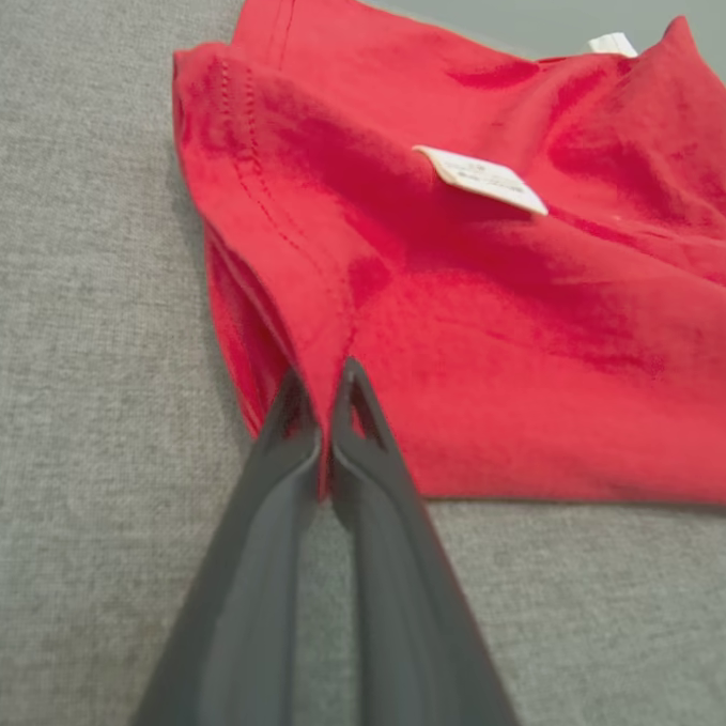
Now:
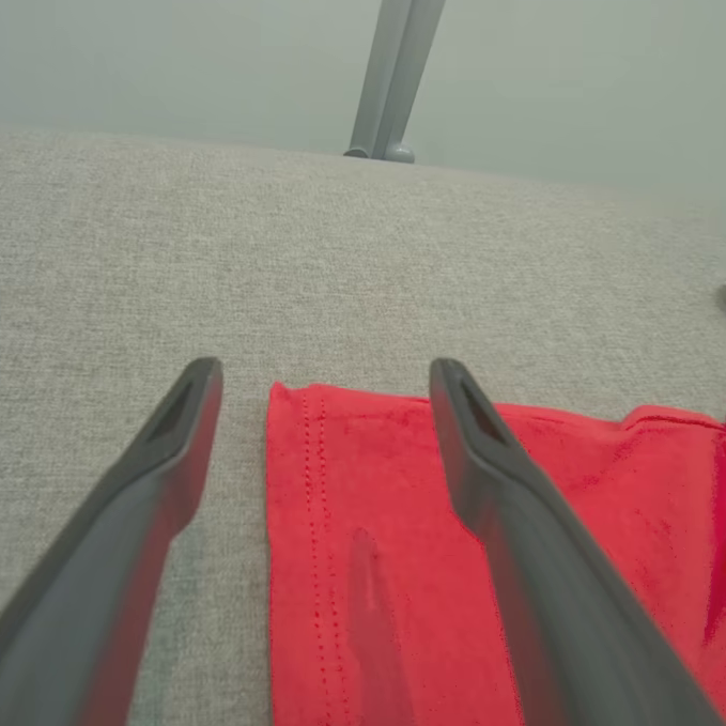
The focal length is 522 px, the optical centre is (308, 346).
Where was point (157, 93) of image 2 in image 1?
out of view
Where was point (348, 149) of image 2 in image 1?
hidden
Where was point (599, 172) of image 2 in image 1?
hidden
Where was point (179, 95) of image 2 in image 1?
out of view
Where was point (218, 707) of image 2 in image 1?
[9, 401]
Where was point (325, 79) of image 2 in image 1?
out of view
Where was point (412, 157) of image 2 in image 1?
hidden
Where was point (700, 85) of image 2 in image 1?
[678, 1]
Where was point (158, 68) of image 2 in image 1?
out of view
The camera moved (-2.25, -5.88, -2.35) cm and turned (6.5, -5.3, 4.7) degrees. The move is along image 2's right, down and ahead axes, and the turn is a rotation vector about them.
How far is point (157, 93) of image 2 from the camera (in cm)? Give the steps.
Same point in image 1: out of view, so can't triangulate
Depth ≈ 57.0 cm
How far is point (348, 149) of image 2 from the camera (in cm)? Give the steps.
Same point in image 1: hidden, so can't triangulate
Depth ≈ 64.5 cm
